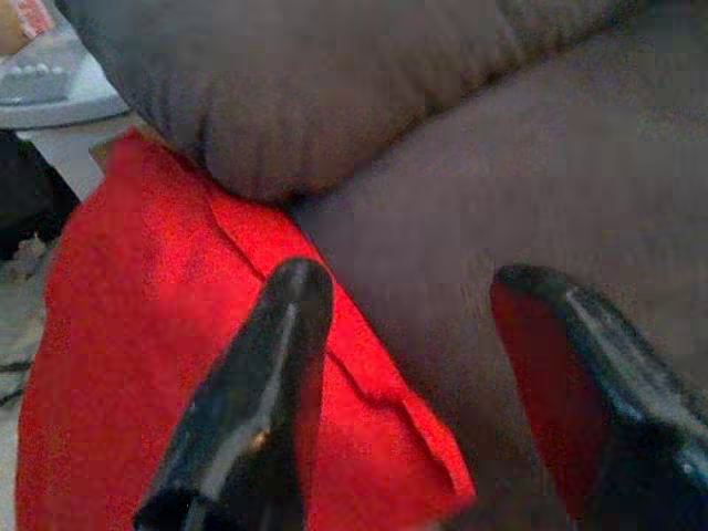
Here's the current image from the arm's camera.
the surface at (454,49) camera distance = 30.9 centimeters
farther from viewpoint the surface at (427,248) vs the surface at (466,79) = the surface at (466,79)
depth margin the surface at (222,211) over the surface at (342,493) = 9.3 centimeters
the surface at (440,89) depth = 31.2 centimeters
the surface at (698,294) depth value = 20.1 centimeters
